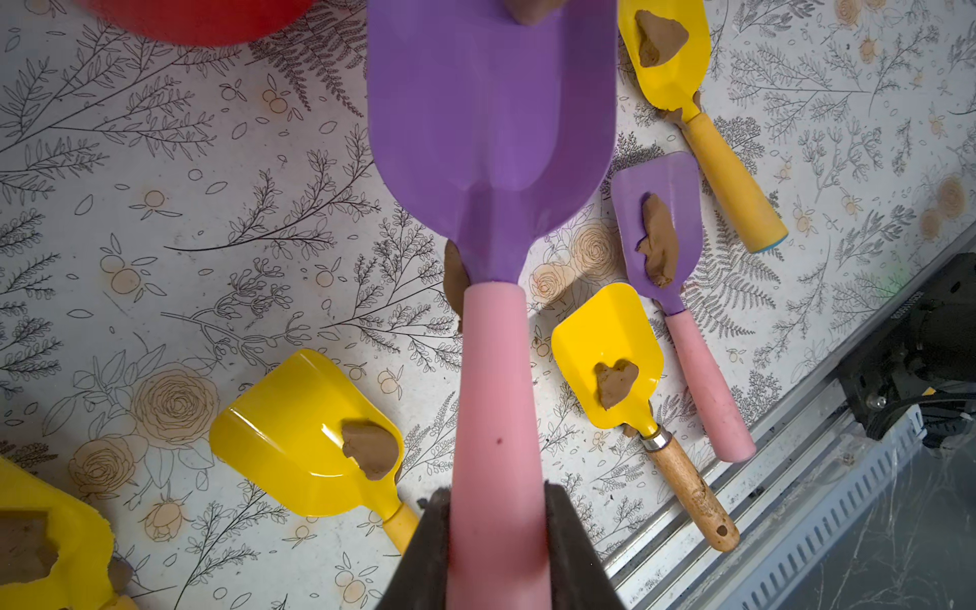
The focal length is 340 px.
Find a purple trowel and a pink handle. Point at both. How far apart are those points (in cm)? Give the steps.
Purple trowel: pixel (669, 176), depth ≈ 23.8 cm
Pink handle: pixel (730, 437), depth ≈ 23.5 cm
Gap across the image ≈ 17.3 cm
Depth gap = 23.8 − 23.5 = 0.3 cm
Straight-line distance = √(gap across the image² + depth gap²) = √(17.3² + 0.3²) = 17.3 cm
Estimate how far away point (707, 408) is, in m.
0.241
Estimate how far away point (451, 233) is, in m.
0.101
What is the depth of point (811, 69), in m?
0.295
